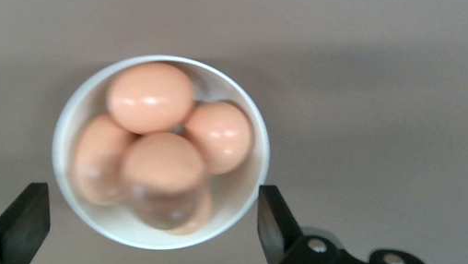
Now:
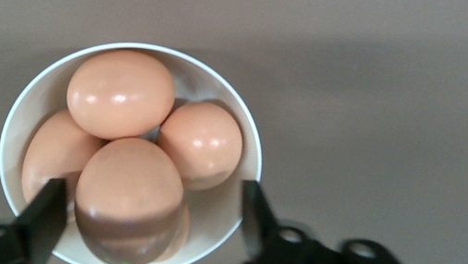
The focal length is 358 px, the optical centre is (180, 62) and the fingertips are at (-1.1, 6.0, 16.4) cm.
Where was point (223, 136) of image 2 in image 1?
[235, 128]
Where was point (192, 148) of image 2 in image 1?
[210, 138]
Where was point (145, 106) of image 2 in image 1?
[171, 107]
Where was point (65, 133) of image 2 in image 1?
[107, 131]
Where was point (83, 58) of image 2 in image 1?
[117, 71]
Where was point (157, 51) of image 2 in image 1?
[178, 61]
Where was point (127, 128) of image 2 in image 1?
[158, 125]
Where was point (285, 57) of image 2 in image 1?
[286, 61]
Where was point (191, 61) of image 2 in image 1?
[206, 68]
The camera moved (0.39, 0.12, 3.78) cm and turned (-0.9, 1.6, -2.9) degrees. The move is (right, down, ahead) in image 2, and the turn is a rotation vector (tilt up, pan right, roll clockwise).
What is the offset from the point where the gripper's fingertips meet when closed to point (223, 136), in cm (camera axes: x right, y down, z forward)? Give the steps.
In image 1: (235, 128)
Lens distortion: small
Without the rotation = (235, 128) rotated by (0.9, -1.6, 2.9) degrees = (221, 124)
Disparity in y = 124 − 136 = -12 px
Pixels from centre = 124 − 62 = 62 px
Depth = (focal length × move down − pixels from centre × move ahead) / disparity = (358 × 0.12 − 62 × 3.78) / (-12) = (42.96 − 234.36) / (-12) = -191.4 / (-12) = 16.0 cm
Right of the camera = (x − centre x) × depth / focal length = (223 − 180) × 16.0 / 358 = 1.9 cm
Down from the camera = (y − centre y) × depth / focal length = (136 − 62) × 16.0 / 358 = 3.3 cm
Offset = (right, down, depth) − fingertips = (1.9, 3.3, 16.0) − (-1.1, 6.0, 16.4) = (3.0, -2.7, -0.4) cm
Between the fingers? no
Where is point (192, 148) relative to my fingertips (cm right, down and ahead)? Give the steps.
In image 1: (210, 138)
Lens distortion: small
Without the rotation = (210, 138) rotated by (0.9, -1.6, 2.9) degrees = (196, 133)
Disparity in y = 133 − 148 = -15 px
Pixels from centre = 133 − 62 = 71 px
Depth = (focal length × move down − pixels from centre × move ahead) / disparity = (358 × 0.12 − 71 × 3.78) / (-15) = (42.96 − 268.38) / (-15) = -225.42 / (-15) = 15.0 cm
Right of the camera = (x − centre x) × depth / focal length = (192 − 180) × 15.0 / 358 = 0.5 cm
Down from the camera = (y − centre y) × depth / focal length = (148 − 62) × 15.0 / 358 = 3.6 cm
Offset = (right, down, depth) − fingertips = (0.5, 3.6, 15.0) − (-1.1, 6.0, 16.4) = (1.6, -2.4, -1.4) cm
Between the fingers? no
